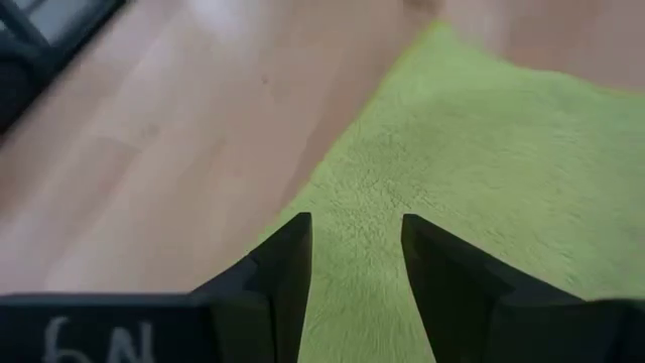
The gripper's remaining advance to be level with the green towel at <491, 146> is 8 cm.
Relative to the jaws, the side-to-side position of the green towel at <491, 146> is 8 cm to the right.
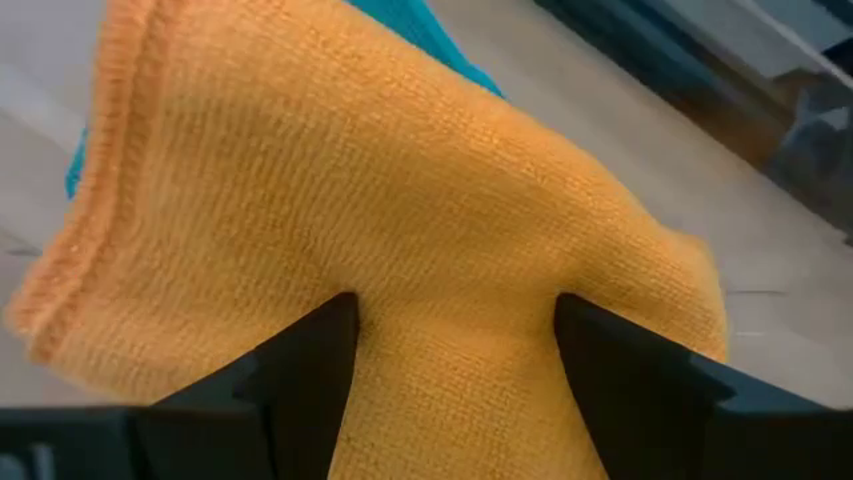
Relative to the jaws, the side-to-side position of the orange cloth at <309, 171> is 4 cm to the left.
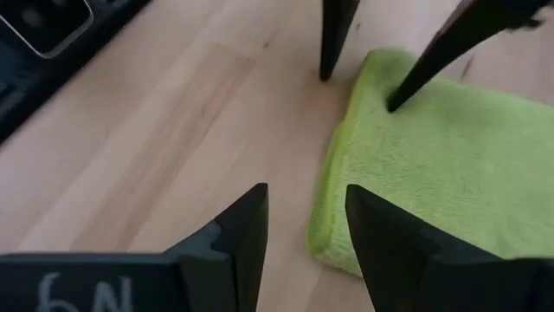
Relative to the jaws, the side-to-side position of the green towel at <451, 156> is 10 cm to the right.
